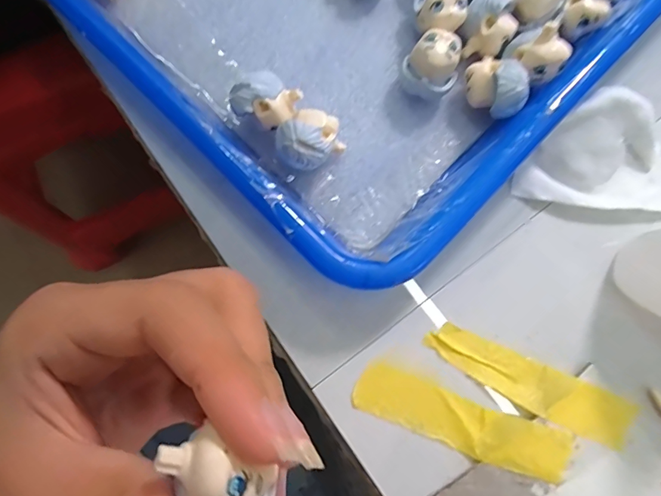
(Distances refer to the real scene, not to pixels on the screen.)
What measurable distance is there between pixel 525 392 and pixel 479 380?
0.060ft

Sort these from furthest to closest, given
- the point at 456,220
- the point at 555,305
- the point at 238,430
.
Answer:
the point at 555,305
the point at 456,220
the point at 238,430

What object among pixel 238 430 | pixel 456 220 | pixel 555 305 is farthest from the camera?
pixel 555 305

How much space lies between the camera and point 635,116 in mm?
193

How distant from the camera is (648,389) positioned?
18.7cm

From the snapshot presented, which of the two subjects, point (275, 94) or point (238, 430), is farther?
point (275, 94)

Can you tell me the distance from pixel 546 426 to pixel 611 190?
0.11m

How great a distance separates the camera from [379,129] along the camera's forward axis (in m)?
0.20

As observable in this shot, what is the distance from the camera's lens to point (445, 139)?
197 millimetres

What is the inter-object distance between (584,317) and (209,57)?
0.668 ft

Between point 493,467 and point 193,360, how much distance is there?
0.14 m

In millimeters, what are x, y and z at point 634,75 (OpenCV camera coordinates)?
(151, -86, 215)

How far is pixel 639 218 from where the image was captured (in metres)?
0.20

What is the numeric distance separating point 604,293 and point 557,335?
0.03 metres

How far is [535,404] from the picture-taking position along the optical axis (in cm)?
18.3

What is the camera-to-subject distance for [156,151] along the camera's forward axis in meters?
0.21

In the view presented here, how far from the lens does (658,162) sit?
0.21 m

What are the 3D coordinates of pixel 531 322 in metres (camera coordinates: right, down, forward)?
(0.086, 0.031, 0.192)

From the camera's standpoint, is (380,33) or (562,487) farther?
(380,33)

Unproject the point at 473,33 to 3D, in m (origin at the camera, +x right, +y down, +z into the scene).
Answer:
(0.065, -0.098, 0.193)

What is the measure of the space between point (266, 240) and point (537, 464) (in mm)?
141

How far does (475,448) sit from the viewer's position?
0.18 m

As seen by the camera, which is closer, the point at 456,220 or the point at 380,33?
the point at 456,220
